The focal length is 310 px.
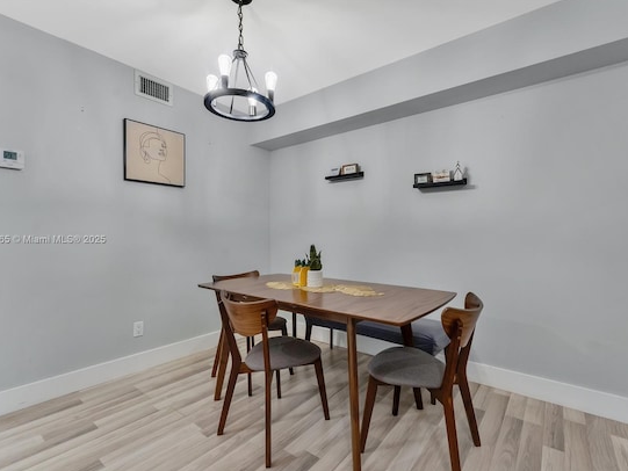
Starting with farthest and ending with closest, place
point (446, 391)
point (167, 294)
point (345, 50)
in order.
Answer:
point (167, 294) → point (345, 50) → point (446, 391)

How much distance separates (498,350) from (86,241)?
10.7 ft

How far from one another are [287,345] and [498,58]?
7.76 ft

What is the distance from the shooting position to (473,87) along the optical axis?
222 cm

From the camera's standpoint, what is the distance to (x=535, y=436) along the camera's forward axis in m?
1.64

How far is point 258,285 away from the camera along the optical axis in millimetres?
2207

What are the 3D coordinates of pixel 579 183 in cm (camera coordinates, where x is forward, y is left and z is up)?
(196, -178, 34)

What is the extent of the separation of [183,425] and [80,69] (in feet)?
8.69

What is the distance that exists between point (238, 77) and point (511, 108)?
90.3 inches

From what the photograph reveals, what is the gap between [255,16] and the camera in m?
2.06

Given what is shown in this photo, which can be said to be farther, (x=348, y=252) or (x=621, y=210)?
(x=348, y=252)

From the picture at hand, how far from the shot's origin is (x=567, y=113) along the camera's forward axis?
2.00m

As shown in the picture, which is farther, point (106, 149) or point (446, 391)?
point (106, 149)

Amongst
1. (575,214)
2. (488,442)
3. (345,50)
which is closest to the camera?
(488,442)

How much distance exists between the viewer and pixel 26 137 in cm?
219

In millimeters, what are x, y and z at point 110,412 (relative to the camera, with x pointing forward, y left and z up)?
(2031, 1309, -1151)

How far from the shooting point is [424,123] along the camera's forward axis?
2.64m

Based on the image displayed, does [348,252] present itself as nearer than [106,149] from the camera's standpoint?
No

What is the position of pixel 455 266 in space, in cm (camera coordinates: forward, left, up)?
(246, -118, -26)

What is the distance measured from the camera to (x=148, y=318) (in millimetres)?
2744

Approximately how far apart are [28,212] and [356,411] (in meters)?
2.49

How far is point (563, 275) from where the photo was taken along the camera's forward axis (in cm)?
201

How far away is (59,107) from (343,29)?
6.94 ft
